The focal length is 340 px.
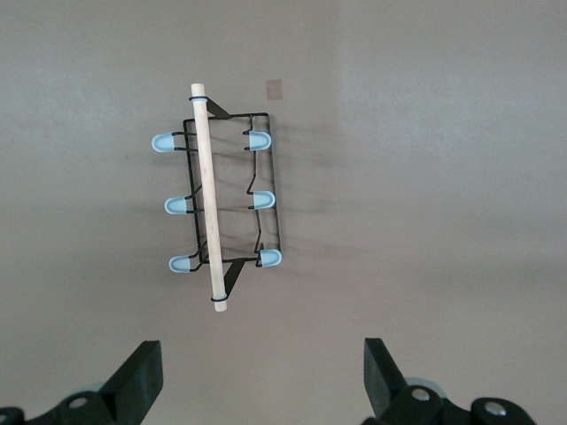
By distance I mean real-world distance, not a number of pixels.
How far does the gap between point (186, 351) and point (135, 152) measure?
346 mm

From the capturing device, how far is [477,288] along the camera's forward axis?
0.57m

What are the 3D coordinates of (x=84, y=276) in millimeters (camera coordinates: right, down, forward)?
(-339, 101, 572)

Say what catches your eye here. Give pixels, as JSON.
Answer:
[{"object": "holder", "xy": [221, 199]}]

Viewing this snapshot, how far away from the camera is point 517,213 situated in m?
0.55

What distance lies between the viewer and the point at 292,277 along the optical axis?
56.9 cm

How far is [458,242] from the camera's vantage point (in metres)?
0.56

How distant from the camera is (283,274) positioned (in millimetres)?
568

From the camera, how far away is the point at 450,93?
20.39 inches

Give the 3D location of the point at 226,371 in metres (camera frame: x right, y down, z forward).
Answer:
(-0.105, 0.272, 0.599)

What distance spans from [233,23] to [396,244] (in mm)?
423

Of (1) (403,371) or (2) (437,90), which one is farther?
(1) (403,371)

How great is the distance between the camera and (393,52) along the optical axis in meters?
0.51

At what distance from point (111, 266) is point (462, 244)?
0.58 m

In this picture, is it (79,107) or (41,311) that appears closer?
(79,107)

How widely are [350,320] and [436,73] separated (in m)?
0.42

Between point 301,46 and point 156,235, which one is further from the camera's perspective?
point 156,235

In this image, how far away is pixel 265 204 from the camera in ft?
1.32
